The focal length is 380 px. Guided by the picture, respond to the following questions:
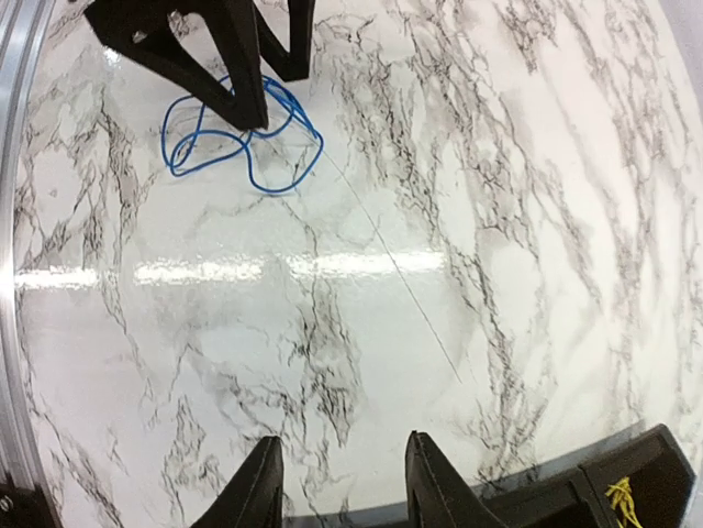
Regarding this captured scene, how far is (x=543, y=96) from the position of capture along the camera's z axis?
256mm

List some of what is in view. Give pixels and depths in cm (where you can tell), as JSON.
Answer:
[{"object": "yellow cable", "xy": [627, 495]}, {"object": "bin", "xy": [598, 483], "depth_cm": 20.2}, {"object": "blue cable", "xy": [235, 138]}]

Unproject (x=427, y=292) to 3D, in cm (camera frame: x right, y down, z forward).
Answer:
(5.3, 1.9, 22.9)

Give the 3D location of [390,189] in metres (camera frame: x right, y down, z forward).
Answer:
(0.029, -0.044, 0.228)

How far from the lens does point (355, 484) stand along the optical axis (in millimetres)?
216

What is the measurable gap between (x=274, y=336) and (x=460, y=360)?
0.391ft

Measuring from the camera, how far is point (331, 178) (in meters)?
0.22

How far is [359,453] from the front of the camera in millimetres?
217

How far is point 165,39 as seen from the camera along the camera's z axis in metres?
0.12

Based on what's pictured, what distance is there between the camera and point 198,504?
0.648ft

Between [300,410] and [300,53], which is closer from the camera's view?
[300,53]

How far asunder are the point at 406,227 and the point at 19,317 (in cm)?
26.1

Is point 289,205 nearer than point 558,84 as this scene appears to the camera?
Yes

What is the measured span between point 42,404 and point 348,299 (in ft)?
0.71

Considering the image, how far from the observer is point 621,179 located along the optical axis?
0.27 m

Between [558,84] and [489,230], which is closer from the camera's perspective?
[489,230]

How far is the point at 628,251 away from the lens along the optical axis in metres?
0.27

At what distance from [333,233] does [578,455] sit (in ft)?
0.90
